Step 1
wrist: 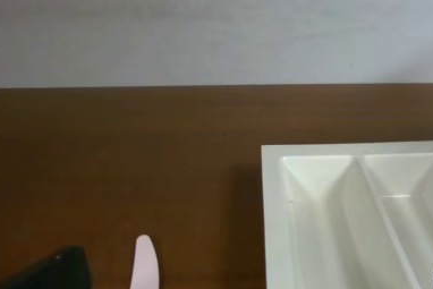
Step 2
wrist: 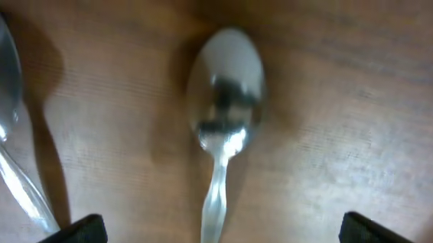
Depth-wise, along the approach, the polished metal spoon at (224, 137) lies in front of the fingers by 6 millimetres.
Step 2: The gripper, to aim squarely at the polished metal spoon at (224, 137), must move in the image up.
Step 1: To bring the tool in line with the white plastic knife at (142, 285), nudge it left.
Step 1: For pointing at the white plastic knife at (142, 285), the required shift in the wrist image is down.
